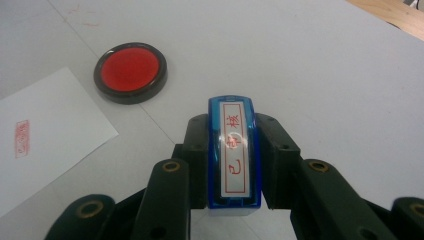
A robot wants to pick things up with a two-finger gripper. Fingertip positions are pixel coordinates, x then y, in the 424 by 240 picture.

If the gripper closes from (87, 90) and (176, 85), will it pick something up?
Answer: Yes

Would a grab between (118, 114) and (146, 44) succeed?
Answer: Yes

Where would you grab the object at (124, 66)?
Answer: [[87, 92], [175, 60]]

